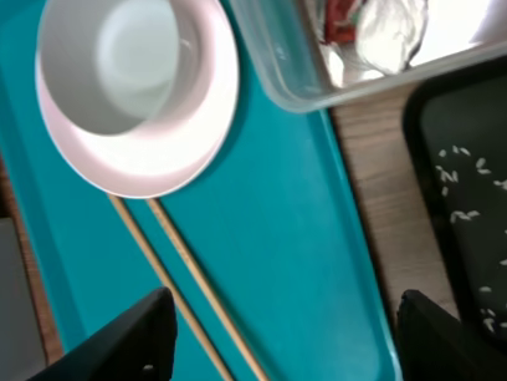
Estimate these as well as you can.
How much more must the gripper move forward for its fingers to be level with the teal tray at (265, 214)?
around 7.5 inches
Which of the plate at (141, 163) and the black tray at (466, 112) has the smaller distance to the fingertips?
the black tray
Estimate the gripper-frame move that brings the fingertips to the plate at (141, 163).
left by 4.7 inches, down by 2.6 inches and forward by 8.9 inches
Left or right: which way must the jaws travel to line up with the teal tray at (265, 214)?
left
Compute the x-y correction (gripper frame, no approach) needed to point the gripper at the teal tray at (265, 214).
left by 0.6 inches and down by 3.6 inches
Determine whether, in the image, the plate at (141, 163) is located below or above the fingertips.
above
